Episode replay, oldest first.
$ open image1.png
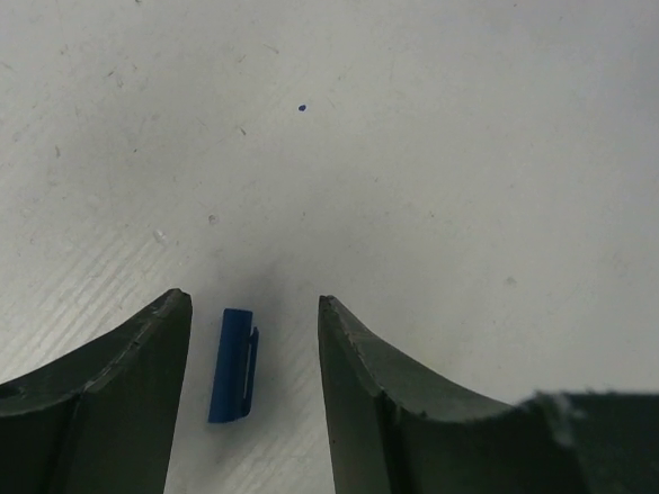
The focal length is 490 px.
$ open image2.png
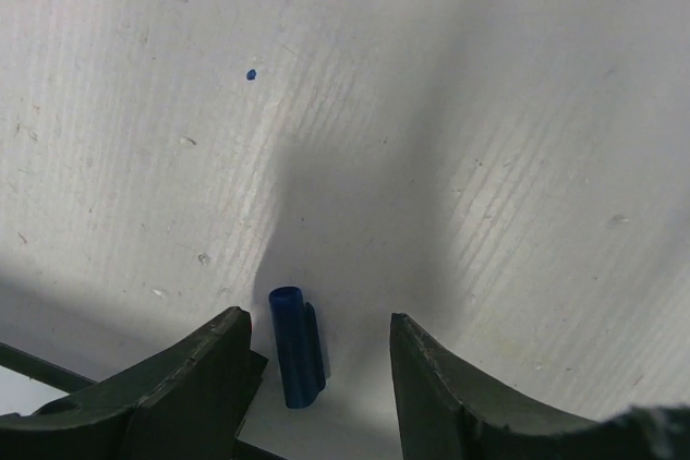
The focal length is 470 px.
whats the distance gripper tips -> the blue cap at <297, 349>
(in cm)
1.4 cm
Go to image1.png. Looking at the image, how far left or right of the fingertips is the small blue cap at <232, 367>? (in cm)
Left 0.8 cm
